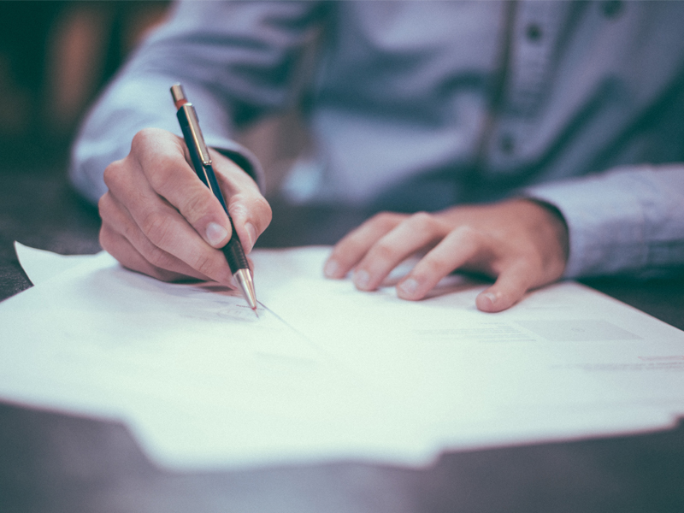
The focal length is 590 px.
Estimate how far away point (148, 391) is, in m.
0.224
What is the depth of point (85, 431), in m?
0.203
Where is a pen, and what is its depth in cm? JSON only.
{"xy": [214, 186], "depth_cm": 31.8}
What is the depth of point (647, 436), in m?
0.223
